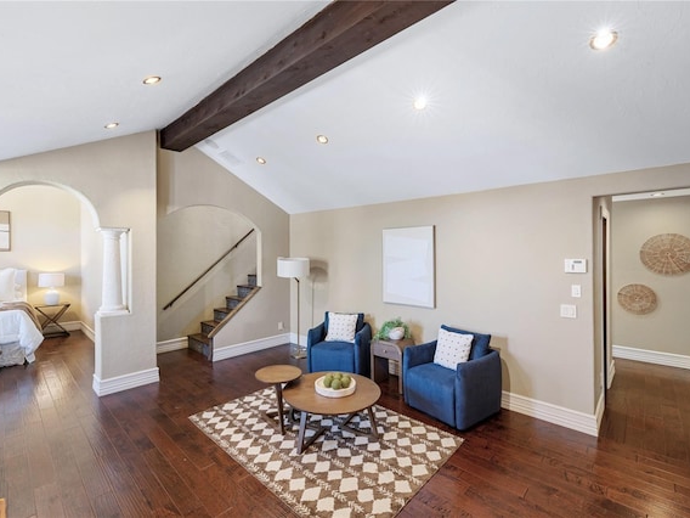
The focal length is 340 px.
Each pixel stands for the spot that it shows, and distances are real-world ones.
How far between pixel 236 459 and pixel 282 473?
1.41ft

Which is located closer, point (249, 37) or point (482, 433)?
point (249, 37)

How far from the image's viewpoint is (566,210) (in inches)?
129

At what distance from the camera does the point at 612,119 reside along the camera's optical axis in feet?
8.17

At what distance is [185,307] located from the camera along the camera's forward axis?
6.00 metres

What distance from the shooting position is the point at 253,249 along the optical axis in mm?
6932

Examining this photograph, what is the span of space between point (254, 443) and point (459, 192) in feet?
10.8

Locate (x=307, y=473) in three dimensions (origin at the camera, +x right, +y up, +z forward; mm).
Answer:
(-275, -1571, 2492)

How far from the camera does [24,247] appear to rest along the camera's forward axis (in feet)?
21.1

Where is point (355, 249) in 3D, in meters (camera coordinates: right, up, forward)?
(0.15, 0.14, 5.15)

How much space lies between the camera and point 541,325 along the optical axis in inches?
134

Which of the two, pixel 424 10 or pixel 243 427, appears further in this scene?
pixel 243 427

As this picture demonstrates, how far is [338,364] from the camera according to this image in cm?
421

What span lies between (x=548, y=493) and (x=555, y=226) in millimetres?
2216

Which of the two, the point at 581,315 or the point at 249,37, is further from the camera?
the point at 581,315

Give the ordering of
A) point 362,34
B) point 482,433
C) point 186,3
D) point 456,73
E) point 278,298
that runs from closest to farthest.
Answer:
1. point 186,3
2. point 362,34
3. point 456,73
4. point 482,433
5. point 278,298

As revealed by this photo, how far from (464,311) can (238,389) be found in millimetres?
2804

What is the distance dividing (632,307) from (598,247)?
2.94 meters

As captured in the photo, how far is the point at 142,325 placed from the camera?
413 centimetres

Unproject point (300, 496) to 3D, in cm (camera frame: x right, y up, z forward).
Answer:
(-30, -157, 225)

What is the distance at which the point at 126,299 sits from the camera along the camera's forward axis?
4.11m

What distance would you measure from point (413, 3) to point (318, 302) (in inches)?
178

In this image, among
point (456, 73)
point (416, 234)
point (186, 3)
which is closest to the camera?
point (186, 3)
